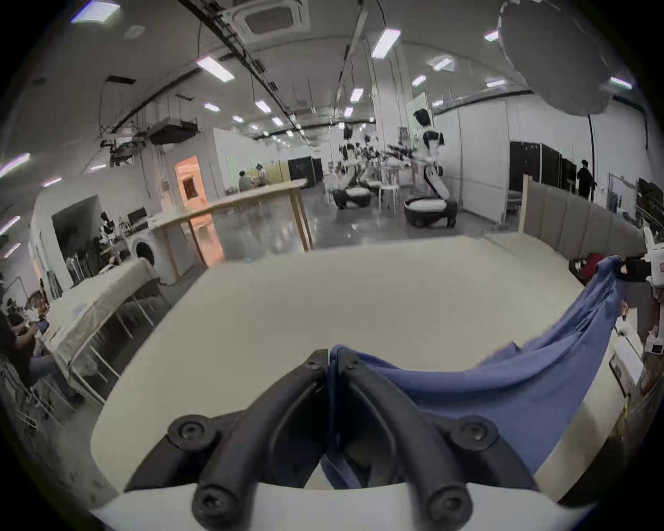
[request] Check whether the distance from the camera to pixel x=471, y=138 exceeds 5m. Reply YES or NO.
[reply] NO
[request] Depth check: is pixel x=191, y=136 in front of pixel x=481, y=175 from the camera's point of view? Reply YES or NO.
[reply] NO
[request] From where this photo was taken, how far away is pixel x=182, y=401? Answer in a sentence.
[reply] I'd estimate 0.3m.
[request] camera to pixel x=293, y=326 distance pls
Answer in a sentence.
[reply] That's 0.6m.
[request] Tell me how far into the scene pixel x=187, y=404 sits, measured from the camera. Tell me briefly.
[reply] About 0.3m.
